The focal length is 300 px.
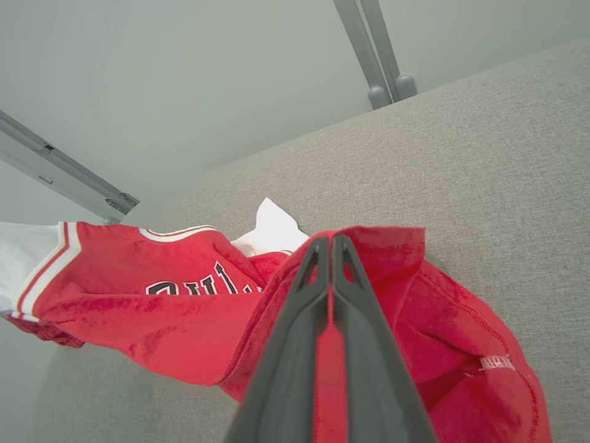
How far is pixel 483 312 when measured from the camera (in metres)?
0.206

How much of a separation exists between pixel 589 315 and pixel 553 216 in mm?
83

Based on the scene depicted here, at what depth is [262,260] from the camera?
350 millimetres

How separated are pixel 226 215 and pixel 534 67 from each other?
0.452 metres

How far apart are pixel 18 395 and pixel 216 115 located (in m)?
0.857

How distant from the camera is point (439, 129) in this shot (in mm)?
351

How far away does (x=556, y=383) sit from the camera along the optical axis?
18.6cm

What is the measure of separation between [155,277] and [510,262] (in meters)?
0.299

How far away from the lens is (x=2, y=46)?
2.381 ft

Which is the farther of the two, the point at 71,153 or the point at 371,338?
the point at 71,153

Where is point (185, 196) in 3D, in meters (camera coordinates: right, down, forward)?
(-0.206, -0.047, 0.591)

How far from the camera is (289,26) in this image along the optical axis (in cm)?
61.3

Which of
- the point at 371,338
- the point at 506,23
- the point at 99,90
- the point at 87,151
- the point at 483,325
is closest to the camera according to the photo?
the point at 371,338

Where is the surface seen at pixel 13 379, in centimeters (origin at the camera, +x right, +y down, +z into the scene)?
(-69.1, 38.8, 76.0)

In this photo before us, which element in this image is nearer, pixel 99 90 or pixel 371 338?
pixel 371 338

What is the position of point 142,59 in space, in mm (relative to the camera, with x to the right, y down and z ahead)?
(-353, -374, 718)

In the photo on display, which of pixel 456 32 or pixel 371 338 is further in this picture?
pixel 456 32

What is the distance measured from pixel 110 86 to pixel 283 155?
58.0 centimetres

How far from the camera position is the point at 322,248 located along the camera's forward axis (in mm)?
96

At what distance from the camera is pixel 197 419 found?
0.323 m

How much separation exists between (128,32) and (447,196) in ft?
2.438

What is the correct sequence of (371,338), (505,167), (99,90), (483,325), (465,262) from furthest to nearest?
(99,90)
(505,167)
(465,262)
(483,325)
(371,338)

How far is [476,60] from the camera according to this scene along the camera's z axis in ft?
1.982
